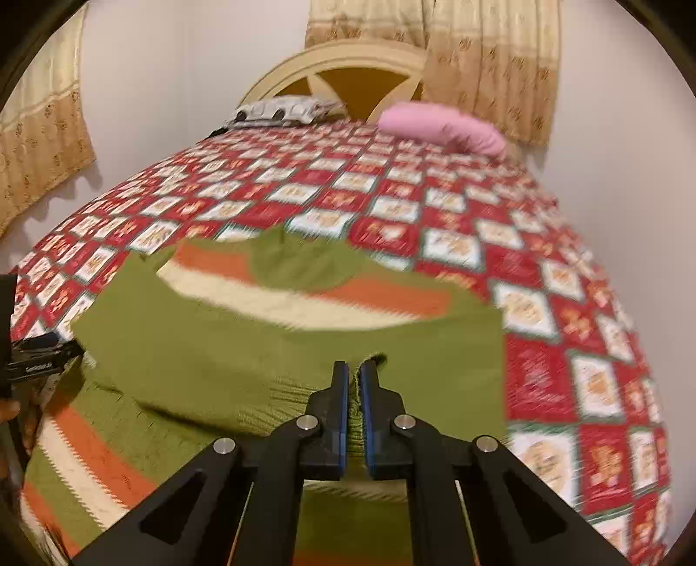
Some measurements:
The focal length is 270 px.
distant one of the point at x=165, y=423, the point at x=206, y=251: point at x=206, y=251
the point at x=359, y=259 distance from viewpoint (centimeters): 30.4
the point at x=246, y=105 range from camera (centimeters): 113.2
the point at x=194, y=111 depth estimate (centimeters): 145.6
